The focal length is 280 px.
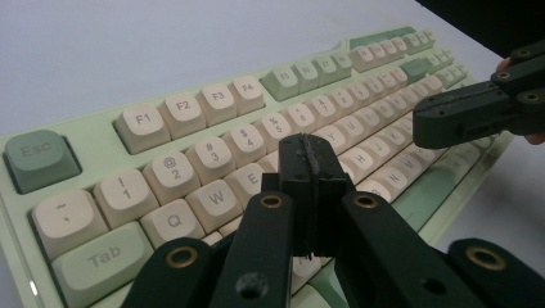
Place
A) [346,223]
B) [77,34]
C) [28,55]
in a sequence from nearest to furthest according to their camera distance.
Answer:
[346,223] < [28,55] < [77,34]

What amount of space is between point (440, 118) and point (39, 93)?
215 millimetres

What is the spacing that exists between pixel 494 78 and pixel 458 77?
13.8 cm

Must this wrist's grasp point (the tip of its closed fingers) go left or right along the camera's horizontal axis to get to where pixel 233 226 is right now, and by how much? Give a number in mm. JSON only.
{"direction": "left", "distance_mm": 26}

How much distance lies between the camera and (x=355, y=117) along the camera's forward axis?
175 mm

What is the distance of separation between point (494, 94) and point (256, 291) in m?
0.145

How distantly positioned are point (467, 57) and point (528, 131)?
1.057ft

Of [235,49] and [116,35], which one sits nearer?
[116,35]

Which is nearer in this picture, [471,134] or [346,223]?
[346,223]

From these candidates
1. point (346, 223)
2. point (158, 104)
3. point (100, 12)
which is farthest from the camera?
point (100, 12)

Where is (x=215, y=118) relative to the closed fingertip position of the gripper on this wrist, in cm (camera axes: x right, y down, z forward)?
(-3.8, -1.9, 2.6)

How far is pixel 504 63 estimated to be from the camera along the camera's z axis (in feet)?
0.517

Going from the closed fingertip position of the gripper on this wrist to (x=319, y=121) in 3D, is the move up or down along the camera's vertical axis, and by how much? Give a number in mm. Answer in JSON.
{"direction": "up", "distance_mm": 21}

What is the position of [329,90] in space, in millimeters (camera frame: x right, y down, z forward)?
(38, -43, 187)

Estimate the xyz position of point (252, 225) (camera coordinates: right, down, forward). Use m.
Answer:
(-0.005, 0.016, 0.064)

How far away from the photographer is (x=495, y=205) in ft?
0.679

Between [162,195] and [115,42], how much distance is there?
0.150m

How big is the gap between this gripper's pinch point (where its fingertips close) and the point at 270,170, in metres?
0.022

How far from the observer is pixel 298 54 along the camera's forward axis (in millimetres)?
261

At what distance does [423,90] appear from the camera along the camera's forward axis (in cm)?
21.9

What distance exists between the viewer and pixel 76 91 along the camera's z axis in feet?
0.539

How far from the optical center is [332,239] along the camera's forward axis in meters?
0.079

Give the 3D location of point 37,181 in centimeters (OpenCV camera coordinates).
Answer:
(-8.2, 1.0, 9.7)

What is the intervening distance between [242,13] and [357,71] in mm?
138

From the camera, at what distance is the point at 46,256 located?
0.090 meters

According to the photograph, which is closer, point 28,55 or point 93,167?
point 93,167

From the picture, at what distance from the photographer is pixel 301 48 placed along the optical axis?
269 mm
